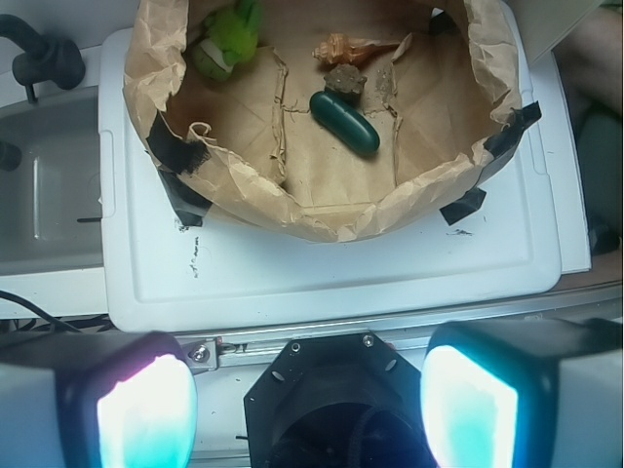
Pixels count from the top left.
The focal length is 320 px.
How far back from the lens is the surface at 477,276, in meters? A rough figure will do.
0.27
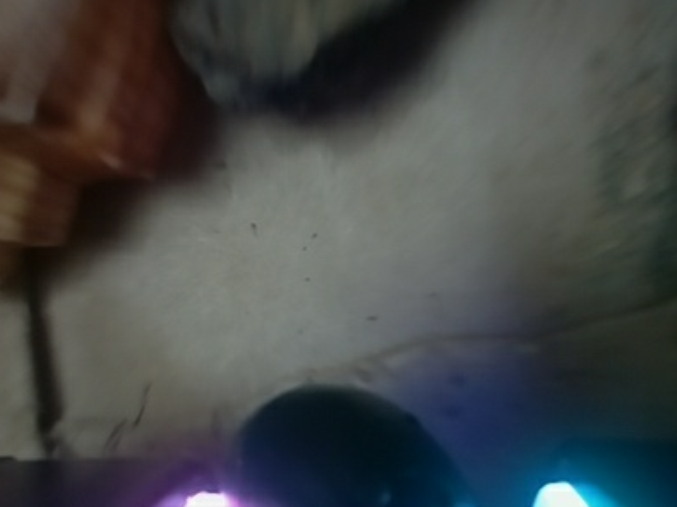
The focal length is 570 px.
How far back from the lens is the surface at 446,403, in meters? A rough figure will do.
0.08
